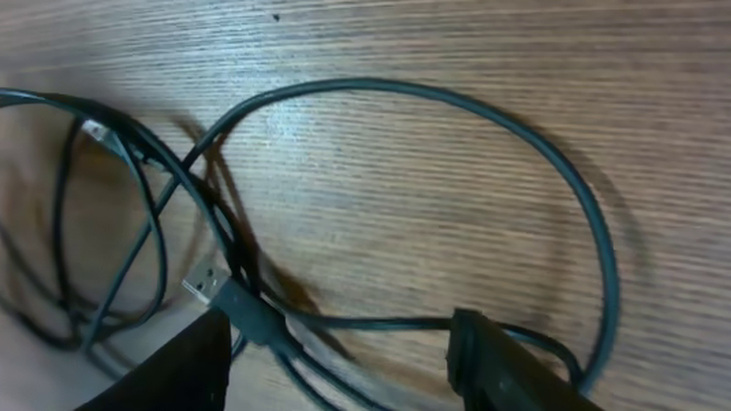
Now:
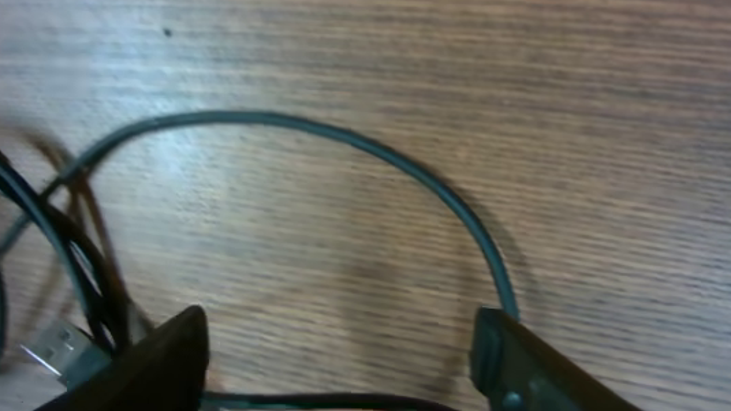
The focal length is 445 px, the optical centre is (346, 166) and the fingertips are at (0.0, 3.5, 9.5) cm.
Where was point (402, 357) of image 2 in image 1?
[499, 295]
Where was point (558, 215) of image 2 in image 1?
[658, 155]
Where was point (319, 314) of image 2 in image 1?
[420, 258]
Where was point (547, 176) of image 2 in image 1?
[645, 118]
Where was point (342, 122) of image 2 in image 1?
[435, 81]
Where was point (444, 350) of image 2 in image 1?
[539, 289]
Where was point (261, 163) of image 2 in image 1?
[363, 124]
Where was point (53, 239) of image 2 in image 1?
[199, 201]
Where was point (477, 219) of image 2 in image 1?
[570, 164]
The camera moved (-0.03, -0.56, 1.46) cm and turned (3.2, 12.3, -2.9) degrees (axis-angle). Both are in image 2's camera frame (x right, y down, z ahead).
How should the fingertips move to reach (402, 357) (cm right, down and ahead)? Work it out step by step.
Same point in image 1: (499, 295)
Lens distortion: small
With the camera's turn undone = (499, 295) rotated by (-3.2, -12.3, 2.9) degrees = (393, 321)
Disparity in y = 321 - 357 = -36 px
Pixels from centre = 321 - 166 = 155 px
Depth = (focal length * move down - pixels from centre * move ahead) / disparity = (445 * (-0.56) - 155 * 1.46) / (-36) = (-249.2 - 226.3) / (-36) = -475.5 / (-36) = 13.2 cm
Right of the camera = (x - centre x) * depth / focal length = (402 - 346) * 13.2 / 445 = 1.7 cm
Down from the camera = (y - centre y) * depth / focal length = (357 - 166) * 13.2 / 445 = 5.7 cm
Offset = (right, down, depth) - fingertips = (1.7, 5.7, 13.2) - (0.0, 3.5, 9.5) = (1.7, 2.2, 3.7) cm
Between the fingers? no
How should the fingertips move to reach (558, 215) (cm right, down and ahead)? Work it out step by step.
Same point in image 1: (658, 155)
Lens distortion: small, but the parallax is too slight for a reliable depth
Depth by eye ≈ 12.4 cm
Right of the camera = (x - centre x) * depth / focal length = (558 - 346) * 12.4 / 445 = 5.9 cm
Down from the camera = (y - centre y) * depth / focal length = (215 - 166) * 12.4 / 445 = 1.4 cm
Offset = (right, down, depth) - fingertips = (5.9, 1.4, 12.4) - (0.0, 3.5, 9.5) = (5.9, -2.1, 2.9) cm
Between the fingers? no
